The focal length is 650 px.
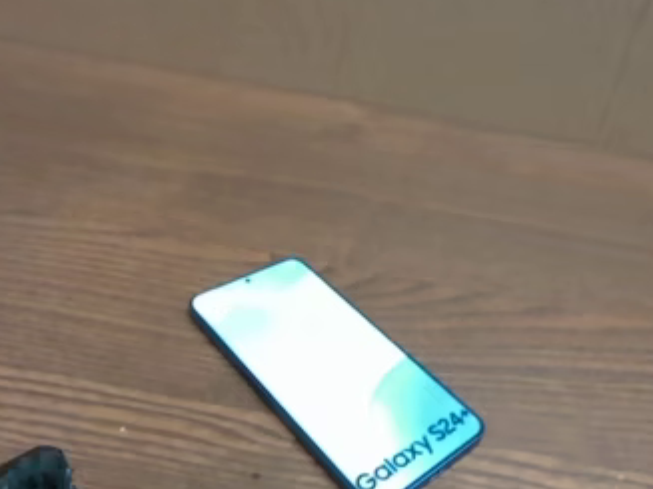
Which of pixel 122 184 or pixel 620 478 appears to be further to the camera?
pixel 122 184

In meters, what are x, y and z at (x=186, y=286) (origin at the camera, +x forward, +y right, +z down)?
(0.380, -0.079, 0.024)

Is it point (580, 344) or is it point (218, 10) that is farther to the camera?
point (218, 10)

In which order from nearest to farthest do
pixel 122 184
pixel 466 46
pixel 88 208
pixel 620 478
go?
1. pixel 620 478
2. pixel 88 208
3. pixel 122 184
4. pixel 466 46

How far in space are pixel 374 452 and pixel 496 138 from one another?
0.369m

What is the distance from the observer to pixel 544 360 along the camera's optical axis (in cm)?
35.3

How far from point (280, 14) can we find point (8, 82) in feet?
0.773

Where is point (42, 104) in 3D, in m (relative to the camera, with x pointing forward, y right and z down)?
(0.547, -0.226, -0.112)

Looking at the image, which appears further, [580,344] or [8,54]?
[8,54]

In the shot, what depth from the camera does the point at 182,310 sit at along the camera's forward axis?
36.3cm

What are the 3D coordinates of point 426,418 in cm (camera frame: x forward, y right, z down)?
(30.5, 4.8, 8.3)

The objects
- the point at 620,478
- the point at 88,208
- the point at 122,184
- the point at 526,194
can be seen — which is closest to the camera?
the point at 620,478

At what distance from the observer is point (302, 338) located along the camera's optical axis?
1.121 feet

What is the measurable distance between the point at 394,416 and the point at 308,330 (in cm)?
6.9

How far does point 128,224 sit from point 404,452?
0.764 ft

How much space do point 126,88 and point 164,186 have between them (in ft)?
0.544

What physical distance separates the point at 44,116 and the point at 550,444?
1.448ft

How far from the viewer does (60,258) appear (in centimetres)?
39.1

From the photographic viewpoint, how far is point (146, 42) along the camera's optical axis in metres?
0.634

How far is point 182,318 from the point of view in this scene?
0.358 m

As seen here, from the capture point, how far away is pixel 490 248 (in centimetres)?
43.7

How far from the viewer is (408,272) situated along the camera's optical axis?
1.339 ft

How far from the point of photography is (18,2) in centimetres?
63.6
